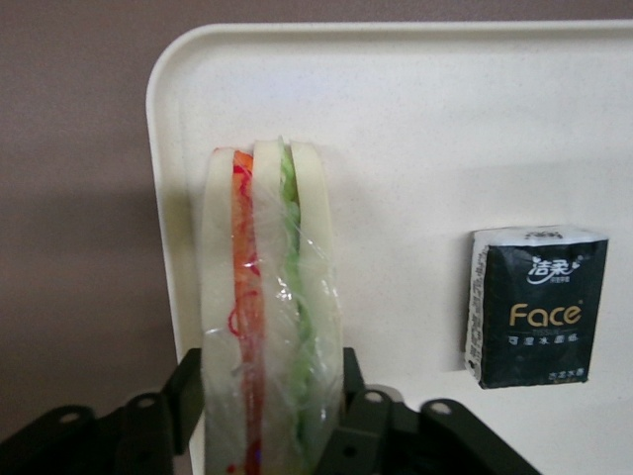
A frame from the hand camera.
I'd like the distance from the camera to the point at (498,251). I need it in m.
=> 0.170 metres
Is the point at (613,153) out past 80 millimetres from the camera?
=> Yes
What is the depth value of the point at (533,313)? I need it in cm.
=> 17.4 centimetres
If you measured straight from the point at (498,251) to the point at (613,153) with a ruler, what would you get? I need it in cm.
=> 7.8 centimetres
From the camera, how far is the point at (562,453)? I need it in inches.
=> 9.0 inches
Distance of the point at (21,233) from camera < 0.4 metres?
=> Yes
